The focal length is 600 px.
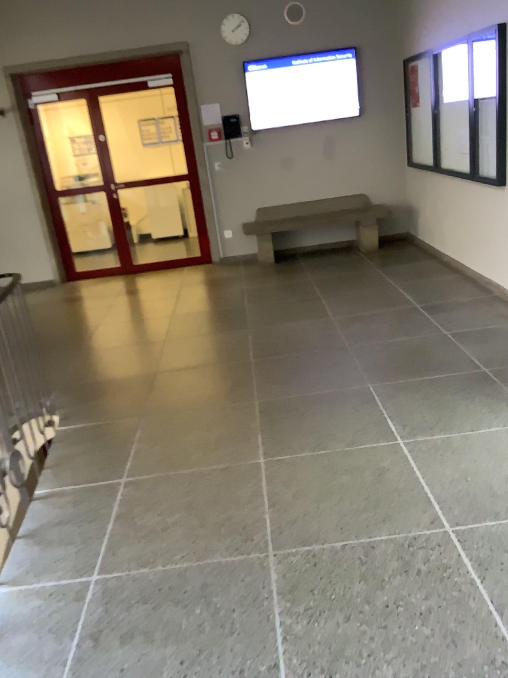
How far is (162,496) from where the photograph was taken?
2773 mm

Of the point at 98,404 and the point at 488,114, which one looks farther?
the point at 488,114

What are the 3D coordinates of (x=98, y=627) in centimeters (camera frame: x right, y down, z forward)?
(-54, 99, 208)

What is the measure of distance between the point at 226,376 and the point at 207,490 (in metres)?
1.30

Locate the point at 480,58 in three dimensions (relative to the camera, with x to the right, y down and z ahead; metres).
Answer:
(1.70, -2.11, 4.44)

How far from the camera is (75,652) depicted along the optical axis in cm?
199

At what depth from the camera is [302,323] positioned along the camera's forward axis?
4.81 metres

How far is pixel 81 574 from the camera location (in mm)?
2340

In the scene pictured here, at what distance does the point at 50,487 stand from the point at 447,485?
1859 millimetres

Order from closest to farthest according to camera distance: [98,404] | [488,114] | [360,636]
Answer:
1. [360,636]
2. [98,404]
3. [488,114]

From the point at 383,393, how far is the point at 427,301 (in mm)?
1694

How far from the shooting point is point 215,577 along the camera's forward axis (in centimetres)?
223

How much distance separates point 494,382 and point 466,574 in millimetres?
1587

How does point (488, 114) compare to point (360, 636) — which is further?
point (488, 114)

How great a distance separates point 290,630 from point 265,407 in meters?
1.64

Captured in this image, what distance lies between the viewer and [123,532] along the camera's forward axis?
100 inches

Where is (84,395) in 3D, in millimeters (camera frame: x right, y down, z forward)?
(-1120, 376, 3961)

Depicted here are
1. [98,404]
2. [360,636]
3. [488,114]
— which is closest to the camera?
[360,636]

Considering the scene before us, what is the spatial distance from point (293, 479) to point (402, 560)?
2.31ft

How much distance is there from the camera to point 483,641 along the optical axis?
1819mm

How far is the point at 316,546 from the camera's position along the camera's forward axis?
2313 mm

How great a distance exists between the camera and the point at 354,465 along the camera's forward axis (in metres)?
2.80
